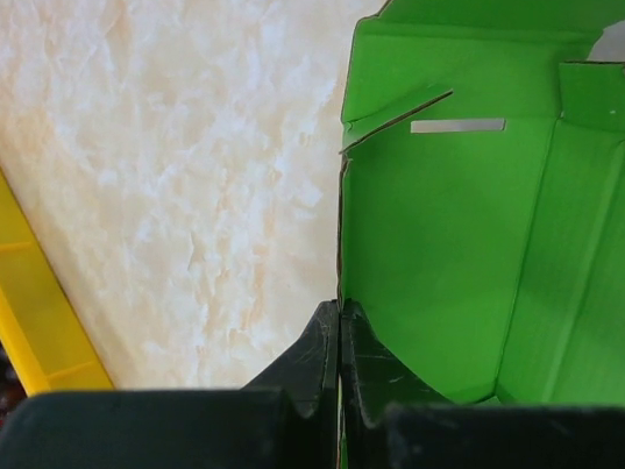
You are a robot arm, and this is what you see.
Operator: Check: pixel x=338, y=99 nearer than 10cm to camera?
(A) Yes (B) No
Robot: (B)
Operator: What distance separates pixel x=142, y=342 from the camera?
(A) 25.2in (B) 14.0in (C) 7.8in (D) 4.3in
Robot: (B)
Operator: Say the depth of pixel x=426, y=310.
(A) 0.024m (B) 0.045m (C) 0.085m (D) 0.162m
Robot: (D)
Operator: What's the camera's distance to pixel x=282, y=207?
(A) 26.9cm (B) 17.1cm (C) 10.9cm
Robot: (A)
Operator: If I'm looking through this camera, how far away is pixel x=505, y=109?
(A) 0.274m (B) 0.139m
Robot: (B)
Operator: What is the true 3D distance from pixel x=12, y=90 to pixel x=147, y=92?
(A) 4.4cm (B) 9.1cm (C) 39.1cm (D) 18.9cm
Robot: (D)
